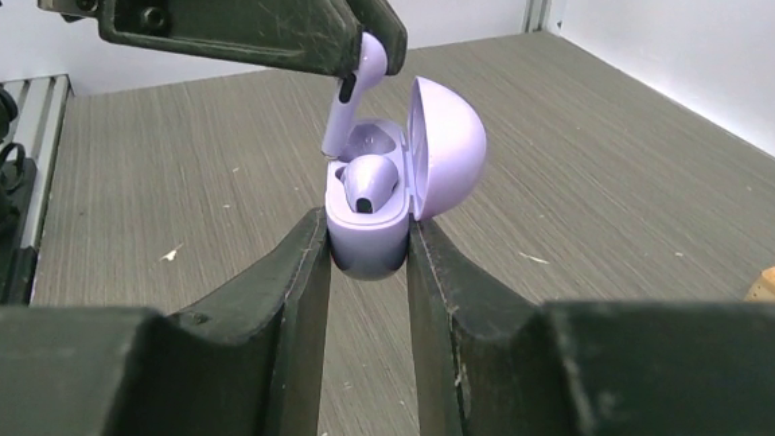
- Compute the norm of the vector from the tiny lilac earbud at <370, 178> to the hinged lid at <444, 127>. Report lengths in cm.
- approximately 2 cm
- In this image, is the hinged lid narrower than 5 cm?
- yep
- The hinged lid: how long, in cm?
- approximately 3 cm
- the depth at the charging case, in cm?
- approximately 12 cm
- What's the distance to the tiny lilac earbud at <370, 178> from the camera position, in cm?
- approximately 12 cm
